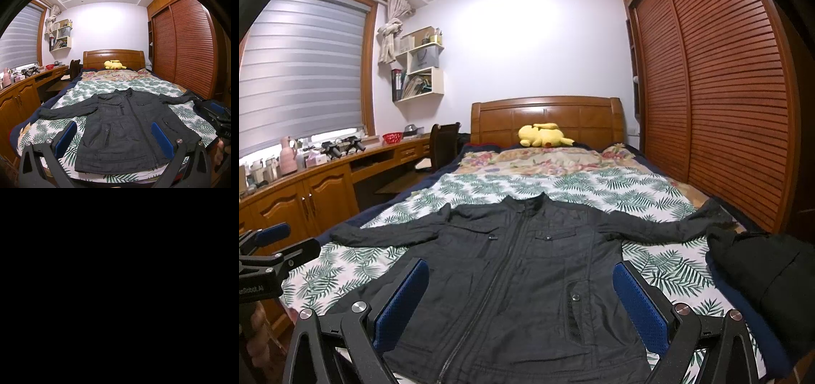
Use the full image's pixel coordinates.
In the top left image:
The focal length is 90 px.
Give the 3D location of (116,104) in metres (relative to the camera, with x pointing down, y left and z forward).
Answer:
(0.055, -0.008, 0.608)

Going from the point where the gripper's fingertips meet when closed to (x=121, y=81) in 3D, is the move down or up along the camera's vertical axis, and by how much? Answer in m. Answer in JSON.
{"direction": "up", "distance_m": 0.216}

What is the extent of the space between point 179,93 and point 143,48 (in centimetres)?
173.6

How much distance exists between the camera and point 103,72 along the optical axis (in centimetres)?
168.2

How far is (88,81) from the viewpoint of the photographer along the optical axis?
1.214 m

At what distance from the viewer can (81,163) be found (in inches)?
8.10

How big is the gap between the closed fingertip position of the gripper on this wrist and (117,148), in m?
0.206

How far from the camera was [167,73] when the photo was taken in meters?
1.292

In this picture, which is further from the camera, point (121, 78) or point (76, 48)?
point (76, 48)

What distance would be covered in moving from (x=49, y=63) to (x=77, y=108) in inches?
76.62

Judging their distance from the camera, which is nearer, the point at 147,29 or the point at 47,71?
the point at 47,71

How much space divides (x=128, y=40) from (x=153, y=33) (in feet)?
2.159

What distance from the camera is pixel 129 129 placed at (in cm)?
37.3

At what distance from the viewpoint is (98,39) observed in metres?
1.801

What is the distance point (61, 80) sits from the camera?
5.184ft

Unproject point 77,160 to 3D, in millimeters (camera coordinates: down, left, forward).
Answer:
(209, 120, 213)

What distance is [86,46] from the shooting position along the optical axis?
1.842m

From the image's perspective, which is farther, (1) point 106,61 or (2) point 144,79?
(1) point 106,61

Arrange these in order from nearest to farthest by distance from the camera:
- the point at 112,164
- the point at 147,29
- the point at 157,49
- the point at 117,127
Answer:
1. the point at 112,164
2. the point at 117,127
3. the point at 157,49
4. the point at 147,29

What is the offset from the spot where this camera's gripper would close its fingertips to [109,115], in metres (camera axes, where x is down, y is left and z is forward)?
(0.074, 0.030, 0.350)

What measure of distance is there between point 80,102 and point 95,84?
0.471m

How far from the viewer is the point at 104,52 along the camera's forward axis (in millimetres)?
1899

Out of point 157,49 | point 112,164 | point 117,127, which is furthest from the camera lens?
point 157,49

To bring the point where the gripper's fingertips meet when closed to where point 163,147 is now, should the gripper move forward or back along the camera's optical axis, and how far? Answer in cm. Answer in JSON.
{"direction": "back", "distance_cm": 5.7}

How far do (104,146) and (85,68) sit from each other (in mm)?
1794

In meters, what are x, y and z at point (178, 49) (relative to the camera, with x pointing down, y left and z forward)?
(-0.667, -0.900, 0.894)

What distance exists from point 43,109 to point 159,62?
1888 millimetres
